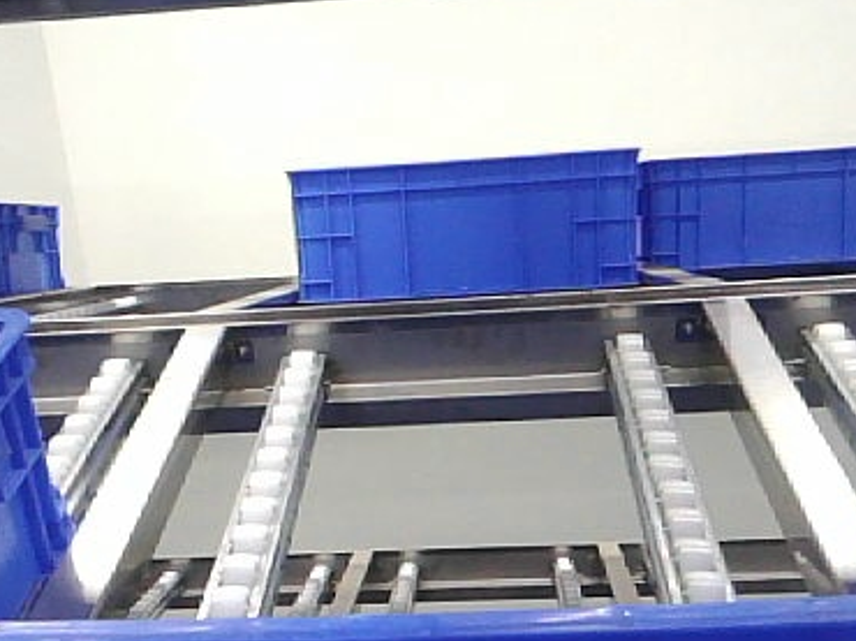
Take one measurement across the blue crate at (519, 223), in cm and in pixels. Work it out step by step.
Physical size ≈ 38.3 cm
Edges: (300, 239), (632, 216)
Size in pixels = sqrt((632 - 300)^2 + (239 - 216)^2) = 333 px
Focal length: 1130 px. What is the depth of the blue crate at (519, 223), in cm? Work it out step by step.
Depth = focal length * physical size / size in pixels = 1130 * 38.3 / 333 = 130.0 cm
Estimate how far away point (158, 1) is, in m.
1.705
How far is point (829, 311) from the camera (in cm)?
97.6
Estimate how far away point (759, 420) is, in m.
0.776
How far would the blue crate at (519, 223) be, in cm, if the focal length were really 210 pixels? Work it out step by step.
Depth = focal length * physical size / size in pixels = 210 * 38.3 / 333 = 24.2 cm
